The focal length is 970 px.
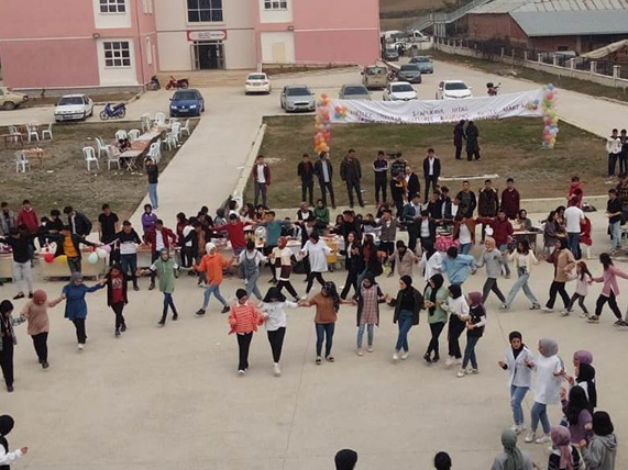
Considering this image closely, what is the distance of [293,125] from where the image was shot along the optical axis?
37.5 meters

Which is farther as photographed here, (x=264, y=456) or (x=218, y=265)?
(x=218, y=265)

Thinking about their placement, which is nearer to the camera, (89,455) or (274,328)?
(89,455)

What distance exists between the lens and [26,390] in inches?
514

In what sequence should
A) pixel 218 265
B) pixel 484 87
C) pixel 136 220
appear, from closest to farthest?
pixel 218 265 < pixel 136 220 < pixel 484 87

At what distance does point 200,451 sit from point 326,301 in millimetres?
3161

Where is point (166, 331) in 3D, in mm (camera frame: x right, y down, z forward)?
(-2328, 1530, 15463)

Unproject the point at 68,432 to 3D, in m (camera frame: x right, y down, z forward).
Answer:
(-2.91, 2.35, 11.61)

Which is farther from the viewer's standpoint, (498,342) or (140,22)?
(140,22)

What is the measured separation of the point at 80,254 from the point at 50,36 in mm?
37970

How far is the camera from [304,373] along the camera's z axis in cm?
1315

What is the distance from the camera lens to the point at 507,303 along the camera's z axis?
15366 mm

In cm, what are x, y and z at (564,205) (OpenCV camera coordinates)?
(566, -66, 2174)

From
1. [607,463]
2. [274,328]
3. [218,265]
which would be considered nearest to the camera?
[607,463]

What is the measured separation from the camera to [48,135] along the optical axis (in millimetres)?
36384

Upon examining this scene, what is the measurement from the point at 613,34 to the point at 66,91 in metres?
32.6

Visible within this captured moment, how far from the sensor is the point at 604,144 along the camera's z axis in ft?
99.1

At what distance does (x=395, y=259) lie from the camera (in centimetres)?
1792

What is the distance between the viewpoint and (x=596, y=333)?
14.1 m

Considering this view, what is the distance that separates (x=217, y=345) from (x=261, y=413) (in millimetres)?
2869

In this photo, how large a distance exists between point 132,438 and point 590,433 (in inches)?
211

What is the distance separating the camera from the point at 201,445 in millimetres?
11015

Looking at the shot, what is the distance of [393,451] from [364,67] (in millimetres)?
47545
